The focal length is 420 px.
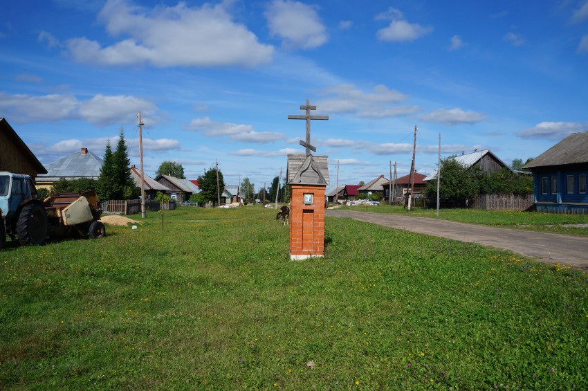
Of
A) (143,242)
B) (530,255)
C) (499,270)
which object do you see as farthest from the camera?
(143,242)

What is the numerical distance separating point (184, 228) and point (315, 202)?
14539mm

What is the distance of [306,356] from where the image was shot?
226 inches

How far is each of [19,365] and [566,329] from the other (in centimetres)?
686

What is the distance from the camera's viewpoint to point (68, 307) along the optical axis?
25.8 feet

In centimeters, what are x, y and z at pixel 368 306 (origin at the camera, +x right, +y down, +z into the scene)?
(132, 198, 753)

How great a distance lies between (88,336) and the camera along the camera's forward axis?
250 inches

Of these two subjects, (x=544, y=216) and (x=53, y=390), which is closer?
(x=53, y=390)

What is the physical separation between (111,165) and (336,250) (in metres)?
37.8

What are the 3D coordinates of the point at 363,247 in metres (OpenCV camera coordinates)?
(2.13, 1.59, 13.01)

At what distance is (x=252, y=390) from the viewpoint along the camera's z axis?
4.89 metres

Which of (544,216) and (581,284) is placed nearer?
(581,284)

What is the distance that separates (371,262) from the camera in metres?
10.7

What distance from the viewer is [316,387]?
4906 millimetres

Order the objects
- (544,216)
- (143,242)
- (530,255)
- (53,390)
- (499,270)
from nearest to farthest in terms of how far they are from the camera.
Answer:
(53,390)
(499,270)
(530,255)
(143,242)
(544,216)

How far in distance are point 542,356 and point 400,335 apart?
182cm

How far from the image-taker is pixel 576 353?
192 inches

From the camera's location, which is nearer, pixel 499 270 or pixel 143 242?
pixel 499 270

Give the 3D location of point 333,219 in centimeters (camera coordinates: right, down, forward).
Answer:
(241, 143, 2573)

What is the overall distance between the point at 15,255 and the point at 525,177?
151 feet

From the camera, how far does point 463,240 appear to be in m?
14.5

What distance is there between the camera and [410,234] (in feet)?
53.2

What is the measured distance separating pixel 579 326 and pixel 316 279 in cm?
543
